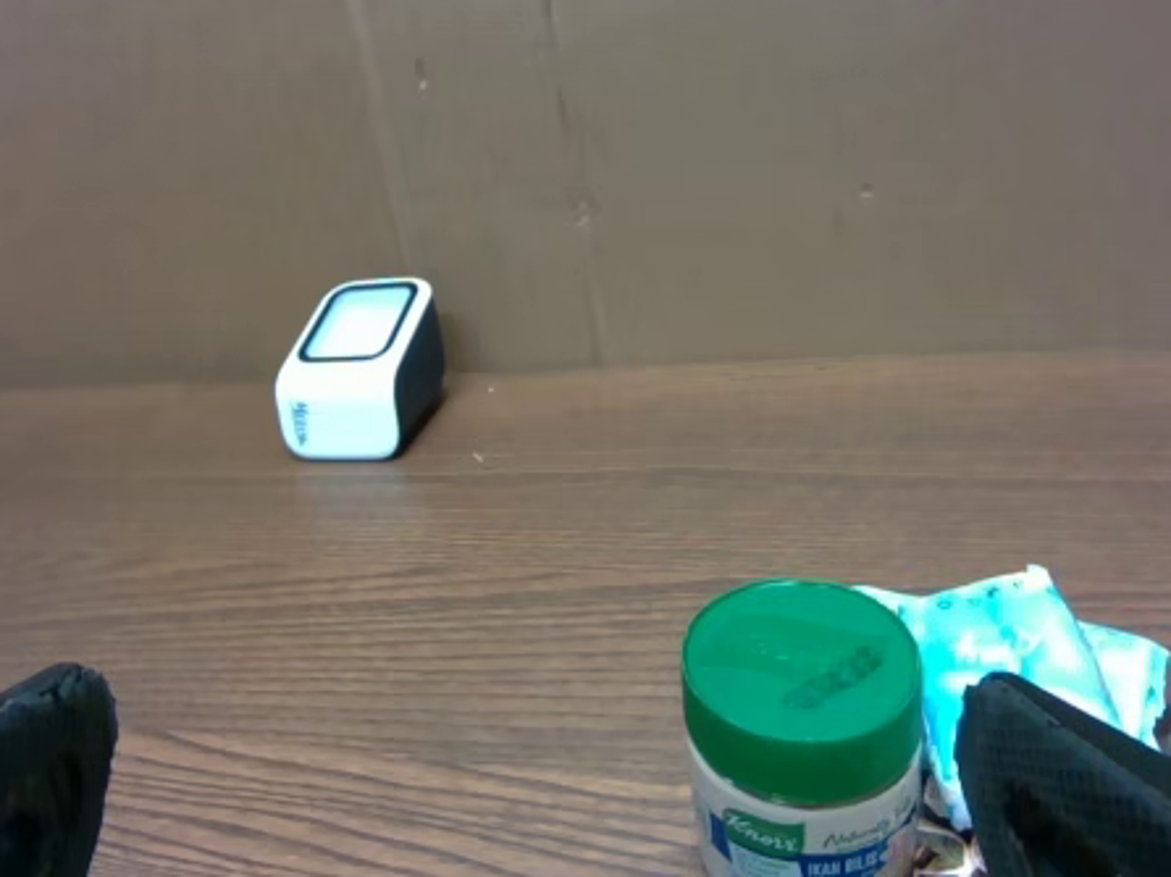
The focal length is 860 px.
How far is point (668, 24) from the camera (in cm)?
53.5
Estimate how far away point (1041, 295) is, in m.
0.545
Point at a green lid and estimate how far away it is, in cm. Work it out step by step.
Location: (804, 678)
Edge pixels: (683, 693), (920, 693)
Span in pixels = 920 − 683 = 237 px
Real span ≈ 6.1 cm
Distance = focal length × real span / span in pixels = 860 × 6.1 / 237 = 22.1 cm
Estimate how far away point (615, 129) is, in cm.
57.2
